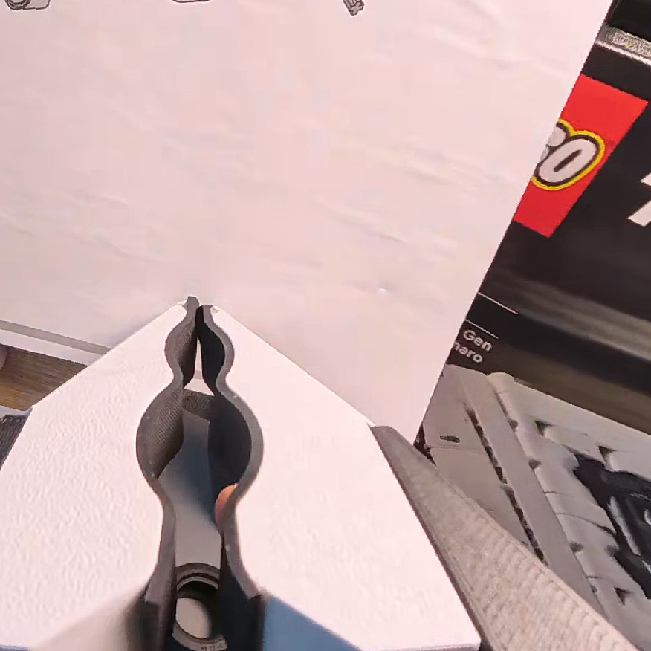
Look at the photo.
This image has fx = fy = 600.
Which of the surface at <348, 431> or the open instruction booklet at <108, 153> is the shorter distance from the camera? surface at <348, 431>
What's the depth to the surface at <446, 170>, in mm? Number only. 139
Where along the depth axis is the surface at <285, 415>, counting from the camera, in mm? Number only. 97
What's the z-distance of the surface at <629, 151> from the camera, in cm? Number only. 18.0
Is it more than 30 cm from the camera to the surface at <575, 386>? nope
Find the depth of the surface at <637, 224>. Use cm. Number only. 18.6
